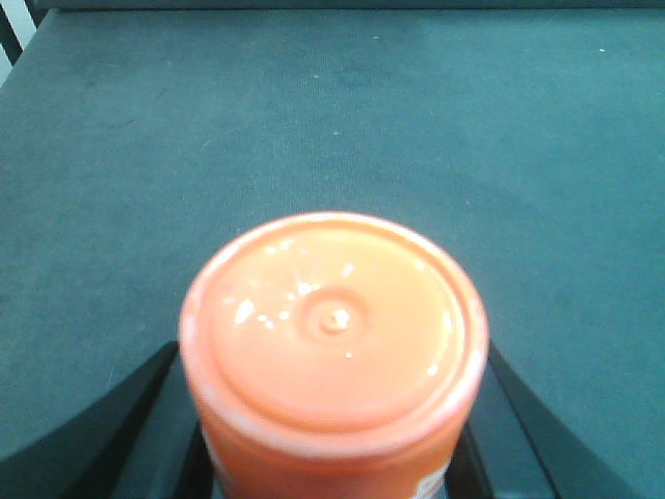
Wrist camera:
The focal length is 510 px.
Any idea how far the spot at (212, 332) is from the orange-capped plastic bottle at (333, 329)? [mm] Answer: 20 mm.
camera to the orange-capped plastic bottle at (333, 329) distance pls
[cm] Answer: 8.4 cm.
